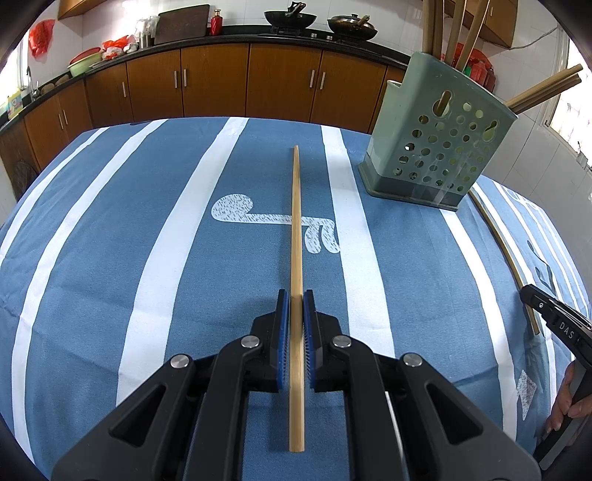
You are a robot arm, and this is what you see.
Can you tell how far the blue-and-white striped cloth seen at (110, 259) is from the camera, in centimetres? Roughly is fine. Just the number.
12
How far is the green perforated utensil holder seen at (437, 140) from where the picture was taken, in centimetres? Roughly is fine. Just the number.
16
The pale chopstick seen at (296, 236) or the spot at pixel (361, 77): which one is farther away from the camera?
spot at pixel (361, 77)
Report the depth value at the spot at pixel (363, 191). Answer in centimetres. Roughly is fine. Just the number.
21
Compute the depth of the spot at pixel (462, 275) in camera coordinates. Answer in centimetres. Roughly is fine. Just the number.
16
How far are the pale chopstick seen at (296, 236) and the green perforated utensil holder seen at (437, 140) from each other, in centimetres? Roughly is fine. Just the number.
15
